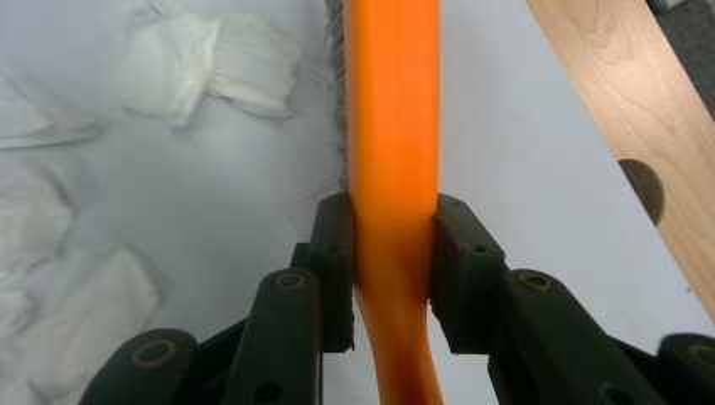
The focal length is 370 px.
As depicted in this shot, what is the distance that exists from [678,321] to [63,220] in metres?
0.318

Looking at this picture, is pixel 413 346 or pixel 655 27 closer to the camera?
pixel 413 346

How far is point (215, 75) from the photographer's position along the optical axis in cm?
16.0

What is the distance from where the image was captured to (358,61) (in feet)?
0.279

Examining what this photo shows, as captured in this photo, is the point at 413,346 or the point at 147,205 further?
the point at 147,205

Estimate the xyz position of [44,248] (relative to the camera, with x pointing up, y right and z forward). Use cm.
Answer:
(-1.9, -12.7, 14.7)

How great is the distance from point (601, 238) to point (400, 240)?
0.545 ft

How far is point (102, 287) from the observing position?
151mm

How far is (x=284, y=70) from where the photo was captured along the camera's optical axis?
0.165 meters

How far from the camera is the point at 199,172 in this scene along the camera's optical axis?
0.527ft

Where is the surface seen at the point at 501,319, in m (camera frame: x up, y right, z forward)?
(-0.023, 0.029, 0.073)

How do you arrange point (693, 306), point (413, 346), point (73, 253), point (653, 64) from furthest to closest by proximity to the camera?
point (653, 64) > point (693, 306) > point (73, 253) > point (413, 346)

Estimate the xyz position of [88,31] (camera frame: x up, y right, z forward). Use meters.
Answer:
(0.073, -0.114, 0.155)

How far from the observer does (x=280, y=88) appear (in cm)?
16.4

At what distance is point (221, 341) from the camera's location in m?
0.067

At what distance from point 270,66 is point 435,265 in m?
0.120

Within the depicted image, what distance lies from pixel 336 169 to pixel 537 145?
10.9 cm

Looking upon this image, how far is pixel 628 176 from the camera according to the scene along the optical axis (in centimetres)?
23.1

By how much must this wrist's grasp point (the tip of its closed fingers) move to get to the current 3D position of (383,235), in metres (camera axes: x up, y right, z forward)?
(-0.002, -0.002, -0.021)

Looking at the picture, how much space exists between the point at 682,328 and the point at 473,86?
7.28 inches

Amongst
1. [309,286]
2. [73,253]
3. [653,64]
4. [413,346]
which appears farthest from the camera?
[653,64]

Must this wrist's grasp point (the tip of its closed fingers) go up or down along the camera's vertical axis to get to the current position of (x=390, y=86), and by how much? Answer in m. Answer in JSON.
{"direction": "up", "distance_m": 0.033}

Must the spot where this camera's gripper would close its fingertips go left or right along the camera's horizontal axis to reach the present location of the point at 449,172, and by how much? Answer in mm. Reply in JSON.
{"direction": "right", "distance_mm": 38}

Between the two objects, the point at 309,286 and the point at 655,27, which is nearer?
the point at 309,286

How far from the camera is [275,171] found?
6.57 inches

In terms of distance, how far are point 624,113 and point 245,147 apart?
0.238 m

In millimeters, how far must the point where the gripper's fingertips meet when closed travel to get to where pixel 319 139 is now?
74
